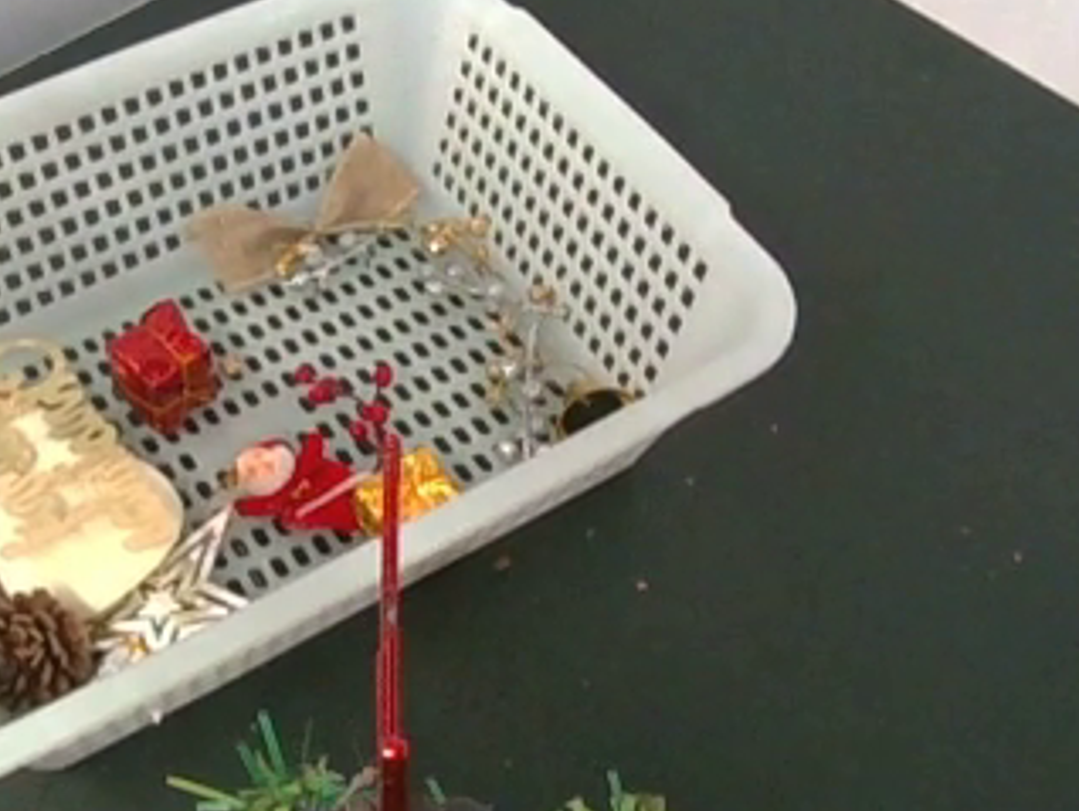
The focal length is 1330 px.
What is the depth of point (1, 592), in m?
0.506
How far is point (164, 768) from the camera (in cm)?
48.2
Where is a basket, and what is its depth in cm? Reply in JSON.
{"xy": [66, 188], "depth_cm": 56.4}
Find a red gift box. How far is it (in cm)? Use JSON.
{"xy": [164, 357], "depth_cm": 54.0}
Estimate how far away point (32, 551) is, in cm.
50.1
